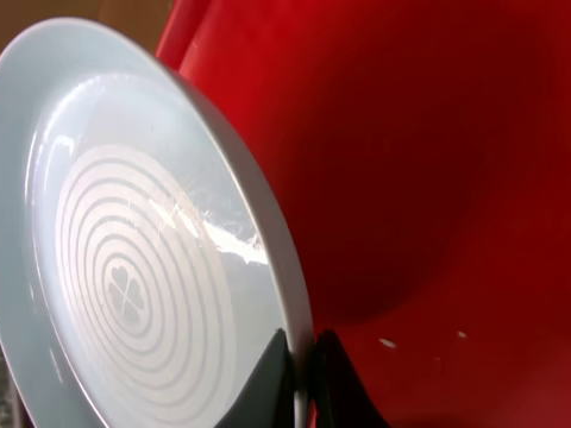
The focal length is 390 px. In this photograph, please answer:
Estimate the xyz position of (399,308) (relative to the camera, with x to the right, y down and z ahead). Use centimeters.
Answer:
(4.5, 3.7, 15.0)

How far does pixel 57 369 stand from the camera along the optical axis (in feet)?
0.630

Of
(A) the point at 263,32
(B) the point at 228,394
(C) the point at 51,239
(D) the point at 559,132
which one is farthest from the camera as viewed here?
(A) the point at 263,32

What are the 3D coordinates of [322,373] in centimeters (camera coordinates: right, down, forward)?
(0.7, 2.9, 7.0)

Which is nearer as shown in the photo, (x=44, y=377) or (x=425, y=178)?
(x=425, y=178)

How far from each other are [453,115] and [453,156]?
14 mm

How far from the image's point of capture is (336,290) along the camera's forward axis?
0.174 metres

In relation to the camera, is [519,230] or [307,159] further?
[307,159]

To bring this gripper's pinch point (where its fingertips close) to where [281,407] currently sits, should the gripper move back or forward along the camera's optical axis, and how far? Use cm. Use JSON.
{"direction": "back", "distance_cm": 3.3}

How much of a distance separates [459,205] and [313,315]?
8.8 centimetres

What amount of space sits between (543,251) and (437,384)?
0.062 m

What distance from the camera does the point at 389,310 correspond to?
0.503 ft

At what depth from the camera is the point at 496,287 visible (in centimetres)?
12.2

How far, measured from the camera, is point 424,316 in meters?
0.142

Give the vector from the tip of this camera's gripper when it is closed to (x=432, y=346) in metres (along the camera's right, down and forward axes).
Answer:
(0.050, 0.015, 0.044)

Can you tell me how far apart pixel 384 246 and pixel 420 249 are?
0.052 ft

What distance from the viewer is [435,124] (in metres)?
0.137

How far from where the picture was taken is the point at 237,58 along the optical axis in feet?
0.744

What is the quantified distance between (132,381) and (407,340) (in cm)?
11.7

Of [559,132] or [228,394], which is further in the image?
[228,394]

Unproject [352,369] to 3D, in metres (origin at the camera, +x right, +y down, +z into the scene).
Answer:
(0.013, 0.029, 0.071)

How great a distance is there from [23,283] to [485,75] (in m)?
0.220

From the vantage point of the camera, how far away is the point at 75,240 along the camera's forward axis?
0.174 m

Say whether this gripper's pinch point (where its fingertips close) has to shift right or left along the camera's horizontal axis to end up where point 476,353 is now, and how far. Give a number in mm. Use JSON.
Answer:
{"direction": "right", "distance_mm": 61}

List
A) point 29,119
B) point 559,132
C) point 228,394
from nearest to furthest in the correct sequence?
point 559,132 → point 228,394 → point 29,119

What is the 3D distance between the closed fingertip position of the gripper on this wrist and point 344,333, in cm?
8.1

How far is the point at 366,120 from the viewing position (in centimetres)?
16.0
